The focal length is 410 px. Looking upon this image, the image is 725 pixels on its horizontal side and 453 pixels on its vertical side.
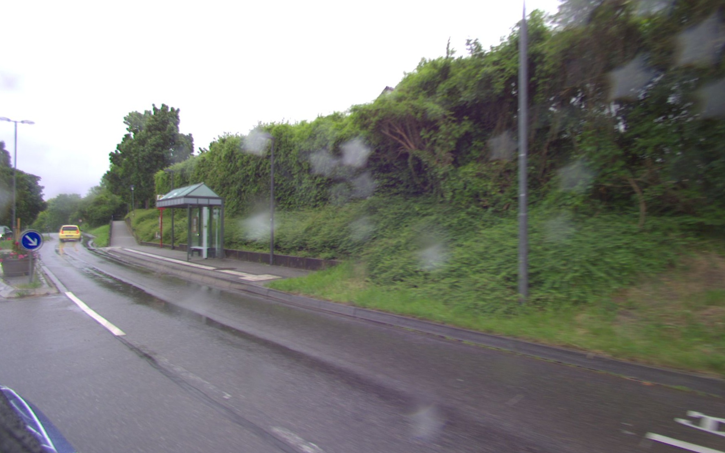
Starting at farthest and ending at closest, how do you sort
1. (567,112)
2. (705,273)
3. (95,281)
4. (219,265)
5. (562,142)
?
(219,265) → (95,281) → (562,142) → (567,112) → (705,273)

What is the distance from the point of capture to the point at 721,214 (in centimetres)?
637

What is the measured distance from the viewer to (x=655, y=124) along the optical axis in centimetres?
720

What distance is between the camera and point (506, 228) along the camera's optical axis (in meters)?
7.79

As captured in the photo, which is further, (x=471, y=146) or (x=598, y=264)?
(x=471, y=146)

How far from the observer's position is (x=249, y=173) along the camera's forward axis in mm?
18990

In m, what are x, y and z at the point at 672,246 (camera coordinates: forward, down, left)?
(6.36, 0.31, -4.80)

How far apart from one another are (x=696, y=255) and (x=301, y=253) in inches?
415

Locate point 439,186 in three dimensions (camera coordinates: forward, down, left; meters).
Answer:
(11.78, -1.14, -2.22)

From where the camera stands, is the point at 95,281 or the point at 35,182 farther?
the point at 35,182

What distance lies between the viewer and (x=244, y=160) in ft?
64.1

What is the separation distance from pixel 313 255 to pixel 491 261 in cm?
719

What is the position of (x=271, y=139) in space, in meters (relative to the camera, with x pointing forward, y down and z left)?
(17.91, -3.73, 4.01)

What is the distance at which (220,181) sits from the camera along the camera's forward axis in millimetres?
22118

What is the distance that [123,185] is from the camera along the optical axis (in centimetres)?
4927

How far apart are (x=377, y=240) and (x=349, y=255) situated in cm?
135

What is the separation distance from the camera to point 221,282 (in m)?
11.3

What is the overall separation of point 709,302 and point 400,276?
4873 mm

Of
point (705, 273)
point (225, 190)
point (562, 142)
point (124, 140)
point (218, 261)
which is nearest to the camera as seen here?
point (705, 273)

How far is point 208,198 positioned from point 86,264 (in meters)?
5.99

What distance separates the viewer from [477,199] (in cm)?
981

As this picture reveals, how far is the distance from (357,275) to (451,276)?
3113mm

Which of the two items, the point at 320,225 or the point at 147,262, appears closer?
the point at 320,225
